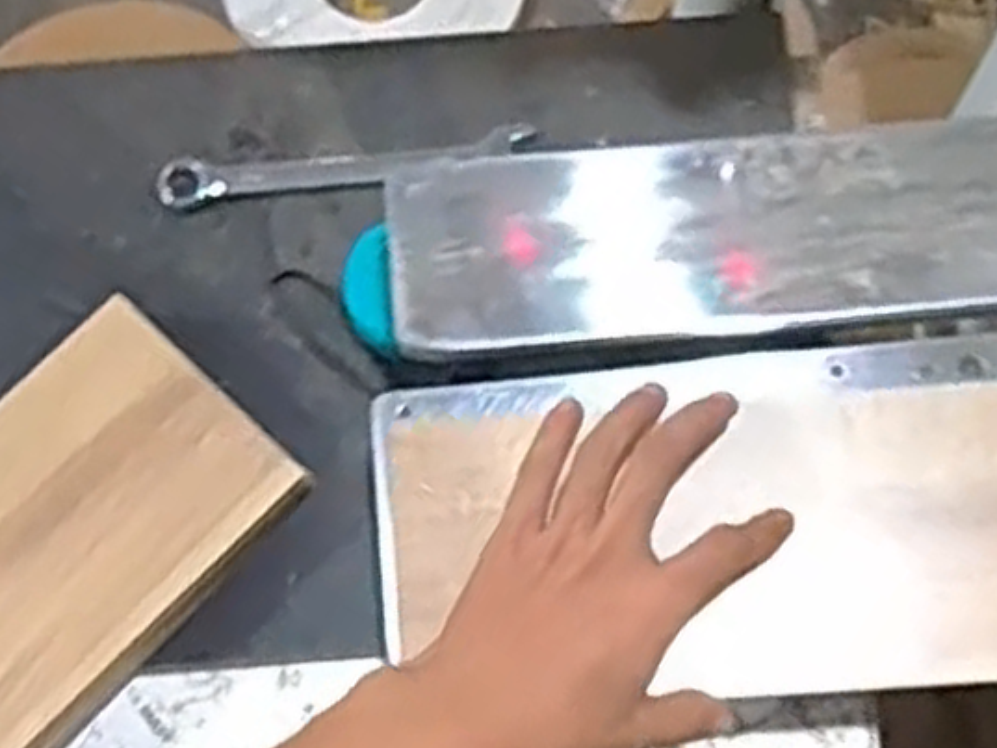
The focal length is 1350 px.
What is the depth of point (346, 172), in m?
0.69
